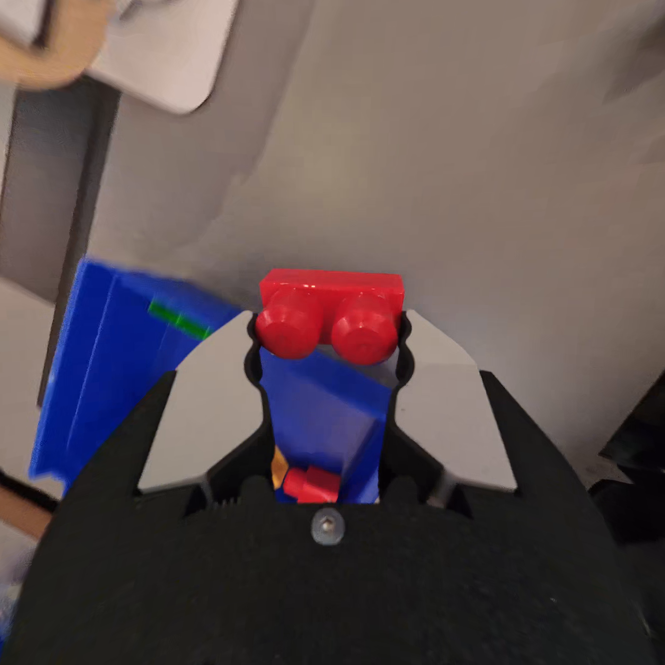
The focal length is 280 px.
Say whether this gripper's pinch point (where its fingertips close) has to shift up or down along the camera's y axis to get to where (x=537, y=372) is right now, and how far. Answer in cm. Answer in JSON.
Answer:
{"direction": "down", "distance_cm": 4.8}

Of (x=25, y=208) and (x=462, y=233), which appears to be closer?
(x=462, y=233)

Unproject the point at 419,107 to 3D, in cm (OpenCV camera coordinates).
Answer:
(7.5, -19.5, 24.1)

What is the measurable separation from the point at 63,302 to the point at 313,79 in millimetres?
370

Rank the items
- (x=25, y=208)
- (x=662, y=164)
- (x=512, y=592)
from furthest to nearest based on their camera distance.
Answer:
(x=25, y=208) → (x=662, y=164) → (x=512, y=592)

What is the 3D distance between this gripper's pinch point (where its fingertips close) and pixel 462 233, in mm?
182

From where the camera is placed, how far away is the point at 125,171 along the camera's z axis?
29.2 centimetres

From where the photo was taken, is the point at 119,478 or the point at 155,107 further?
the point at 155,107

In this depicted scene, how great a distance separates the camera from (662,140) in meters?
0.219

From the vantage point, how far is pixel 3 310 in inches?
13.72

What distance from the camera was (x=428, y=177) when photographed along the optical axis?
0.820 ft

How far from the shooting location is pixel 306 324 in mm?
109

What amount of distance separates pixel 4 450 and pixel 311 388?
1.508 ft

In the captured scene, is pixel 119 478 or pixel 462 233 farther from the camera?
pixel 462 233

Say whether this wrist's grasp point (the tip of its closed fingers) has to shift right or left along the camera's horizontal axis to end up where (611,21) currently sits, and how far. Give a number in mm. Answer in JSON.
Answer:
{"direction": "right", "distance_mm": 212}

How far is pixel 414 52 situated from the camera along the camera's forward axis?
9.22 inches

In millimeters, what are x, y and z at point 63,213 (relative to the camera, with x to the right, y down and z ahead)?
(-300, -133, 312)

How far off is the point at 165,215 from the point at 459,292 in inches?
12.19

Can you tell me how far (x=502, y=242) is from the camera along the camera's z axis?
0.821ft

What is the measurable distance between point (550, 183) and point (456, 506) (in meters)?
0.287

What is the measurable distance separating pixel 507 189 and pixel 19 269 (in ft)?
1.762

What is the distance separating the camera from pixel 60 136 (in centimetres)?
29.5

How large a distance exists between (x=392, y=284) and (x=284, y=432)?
0.252 metres

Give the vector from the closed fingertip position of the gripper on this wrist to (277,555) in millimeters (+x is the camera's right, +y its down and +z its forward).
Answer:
(-8, 46, -98)

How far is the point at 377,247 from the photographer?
0.879ft

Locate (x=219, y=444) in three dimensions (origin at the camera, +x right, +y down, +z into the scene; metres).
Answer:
(-0.027, 0.027, 0.067)

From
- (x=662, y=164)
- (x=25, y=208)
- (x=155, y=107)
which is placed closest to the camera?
(x=662, y=164)
